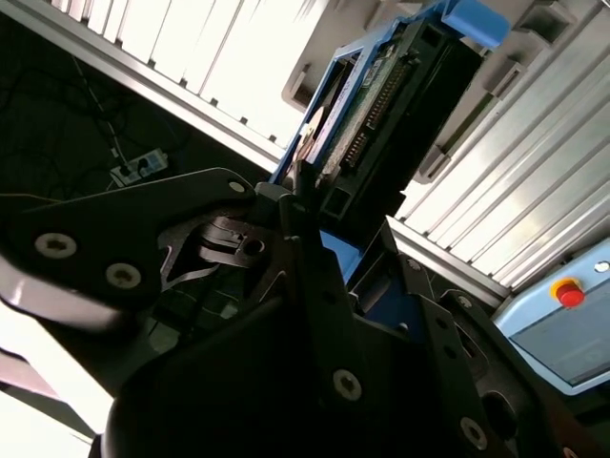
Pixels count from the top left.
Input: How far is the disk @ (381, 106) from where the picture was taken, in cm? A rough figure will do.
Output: 12
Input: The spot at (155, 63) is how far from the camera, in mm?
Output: 421
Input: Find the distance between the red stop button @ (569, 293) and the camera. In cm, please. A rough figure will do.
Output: 47
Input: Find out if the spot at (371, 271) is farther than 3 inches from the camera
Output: Yep
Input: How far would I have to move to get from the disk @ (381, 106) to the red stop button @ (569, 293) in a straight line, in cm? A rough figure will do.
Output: 48
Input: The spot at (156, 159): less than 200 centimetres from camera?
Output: Yep
